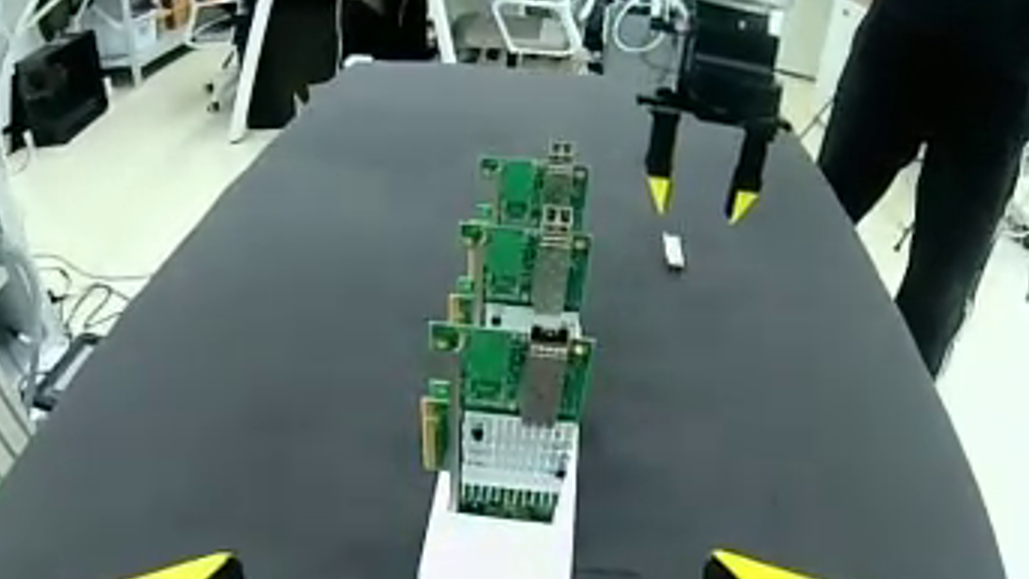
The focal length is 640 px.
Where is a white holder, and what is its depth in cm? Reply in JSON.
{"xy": [481, 559], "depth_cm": 32.4}
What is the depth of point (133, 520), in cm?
33.0
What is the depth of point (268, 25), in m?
2.338
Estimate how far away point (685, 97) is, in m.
0.470
